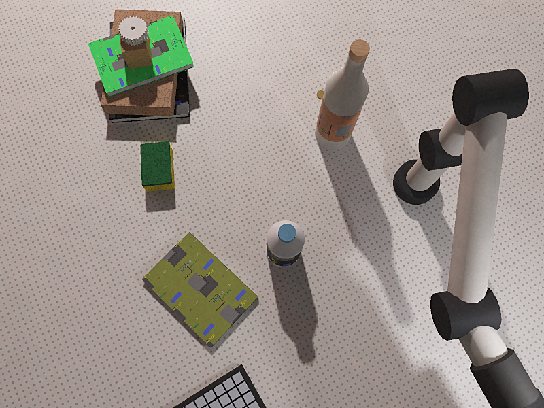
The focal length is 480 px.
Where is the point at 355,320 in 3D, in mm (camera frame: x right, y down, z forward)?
(158, 221, 909)

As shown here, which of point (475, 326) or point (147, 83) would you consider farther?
point (147, 83)

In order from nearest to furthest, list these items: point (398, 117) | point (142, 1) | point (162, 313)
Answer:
point (162, 313), point (398, 117), point (142, 1)

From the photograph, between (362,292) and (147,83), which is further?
(147,83)

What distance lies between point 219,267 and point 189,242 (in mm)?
78

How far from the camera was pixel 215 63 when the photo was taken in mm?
1070

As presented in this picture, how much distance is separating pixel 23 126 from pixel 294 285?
0.658 meters

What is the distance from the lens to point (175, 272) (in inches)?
36.18

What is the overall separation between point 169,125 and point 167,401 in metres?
0.547

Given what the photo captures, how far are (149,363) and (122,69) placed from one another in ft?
1.916

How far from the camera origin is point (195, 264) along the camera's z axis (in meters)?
0.924

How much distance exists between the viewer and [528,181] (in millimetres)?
1001

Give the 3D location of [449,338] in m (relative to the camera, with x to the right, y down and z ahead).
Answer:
(0.250, 0.190, 0.674)

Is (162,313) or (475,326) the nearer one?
(475,326)

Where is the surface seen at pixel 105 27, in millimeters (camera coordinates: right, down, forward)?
(-380, -401, 1092)

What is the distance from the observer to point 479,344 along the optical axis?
2.173ft

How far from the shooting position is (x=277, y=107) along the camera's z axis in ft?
3.414

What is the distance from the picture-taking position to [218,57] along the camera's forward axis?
3.525ft

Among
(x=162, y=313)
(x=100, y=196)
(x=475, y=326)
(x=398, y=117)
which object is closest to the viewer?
(x=475, y=326)

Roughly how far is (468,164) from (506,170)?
412mm

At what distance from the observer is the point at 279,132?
102.3 cm

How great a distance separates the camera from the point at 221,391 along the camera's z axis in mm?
851

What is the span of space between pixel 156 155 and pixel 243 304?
1.118 feet
